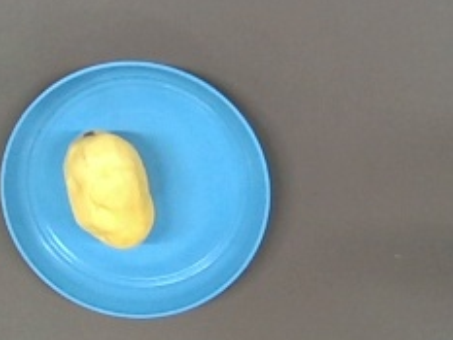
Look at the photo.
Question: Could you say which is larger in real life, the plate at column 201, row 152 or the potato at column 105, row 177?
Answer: The plate

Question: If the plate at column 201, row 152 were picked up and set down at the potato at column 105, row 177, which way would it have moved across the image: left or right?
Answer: Left

